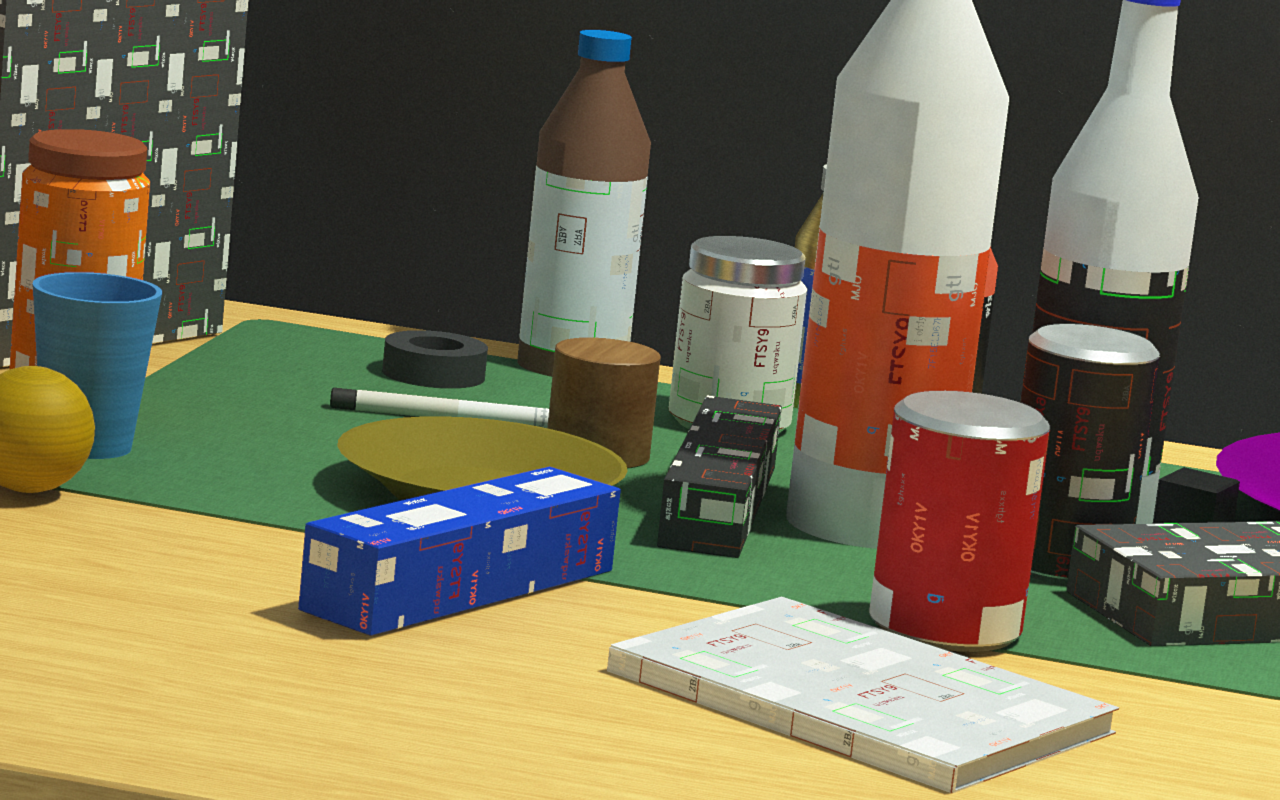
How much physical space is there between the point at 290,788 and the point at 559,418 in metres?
0.55

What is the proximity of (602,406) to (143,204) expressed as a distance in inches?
10.48

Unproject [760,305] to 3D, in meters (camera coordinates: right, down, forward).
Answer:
(0.067, -0.052, 2.162)

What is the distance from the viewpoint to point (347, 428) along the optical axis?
2.12m

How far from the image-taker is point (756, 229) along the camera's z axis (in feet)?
8.73

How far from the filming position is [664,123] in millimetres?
2659

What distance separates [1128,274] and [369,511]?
0.43 meters

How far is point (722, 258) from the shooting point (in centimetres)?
216.2

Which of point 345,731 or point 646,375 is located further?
point 646,375

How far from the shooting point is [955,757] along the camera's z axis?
166.2 centimetres

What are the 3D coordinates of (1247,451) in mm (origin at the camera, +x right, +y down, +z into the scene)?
(341, 29, 2190)

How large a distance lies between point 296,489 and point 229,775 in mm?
424

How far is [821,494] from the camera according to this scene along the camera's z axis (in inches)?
78.91

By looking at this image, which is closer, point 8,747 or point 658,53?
point 8,747

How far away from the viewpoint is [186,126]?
2238 millimetres

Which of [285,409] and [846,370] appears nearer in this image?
[846,370]

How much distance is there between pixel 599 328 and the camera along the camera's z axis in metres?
2.27
